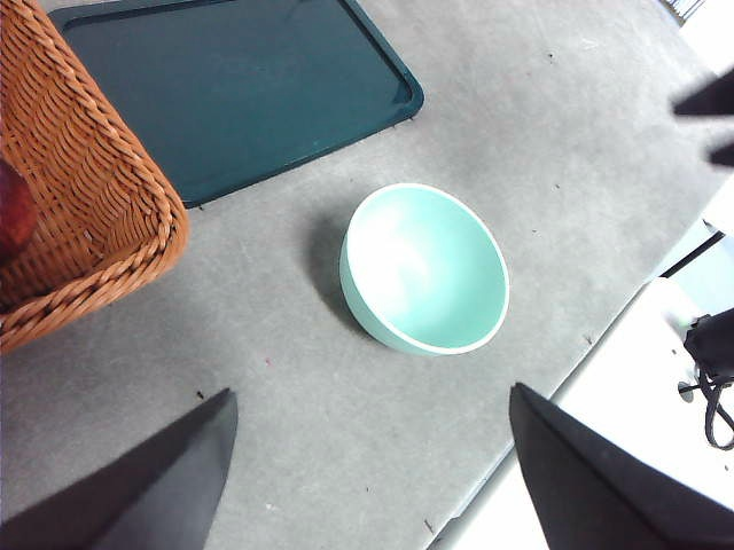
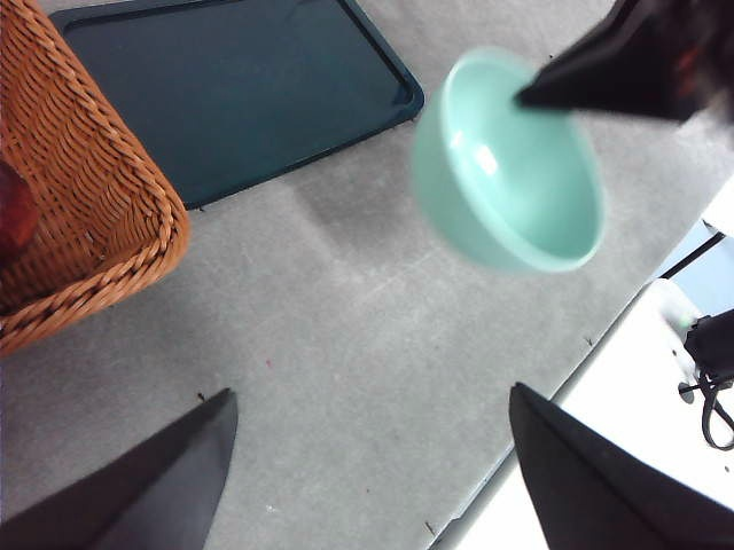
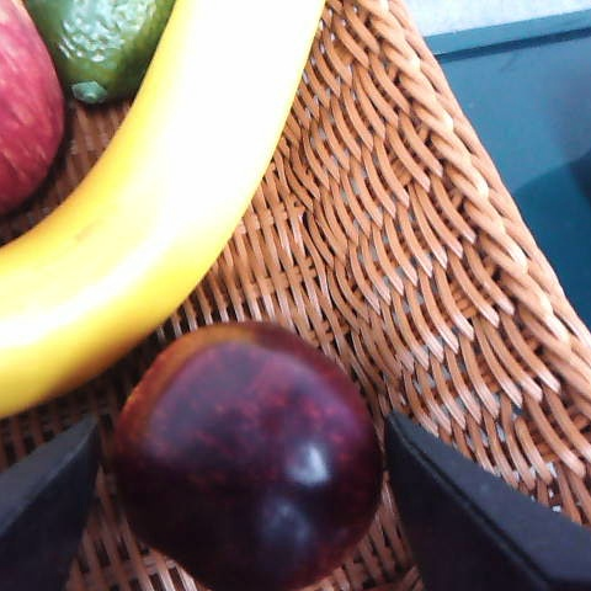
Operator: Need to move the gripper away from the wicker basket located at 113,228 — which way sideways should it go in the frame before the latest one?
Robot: Right
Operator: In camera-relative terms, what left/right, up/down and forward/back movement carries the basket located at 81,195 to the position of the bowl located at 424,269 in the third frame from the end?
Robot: 8.0 inches to the right / 1.6 inches down / 4.5 inches forward
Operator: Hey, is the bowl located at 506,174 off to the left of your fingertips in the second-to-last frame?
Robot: Nope
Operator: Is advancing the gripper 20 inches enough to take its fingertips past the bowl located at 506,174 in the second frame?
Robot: Yep
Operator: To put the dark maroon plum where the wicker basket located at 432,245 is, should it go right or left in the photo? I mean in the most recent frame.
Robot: Right
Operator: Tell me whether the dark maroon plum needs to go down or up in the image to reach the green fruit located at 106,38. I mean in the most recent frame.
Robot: Up
